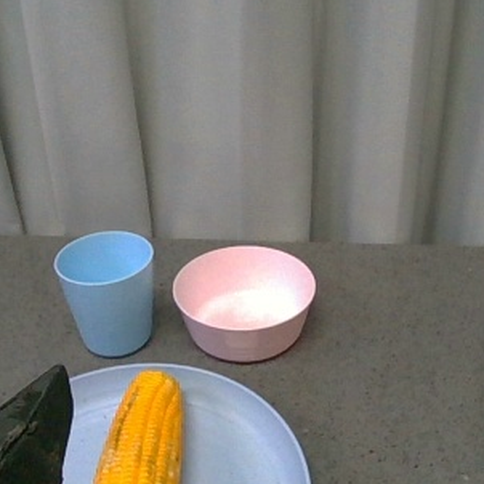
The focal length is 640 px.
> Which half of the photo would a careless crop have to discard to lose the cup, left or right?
Left
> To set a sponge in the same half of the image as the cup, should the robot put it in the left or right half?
Left
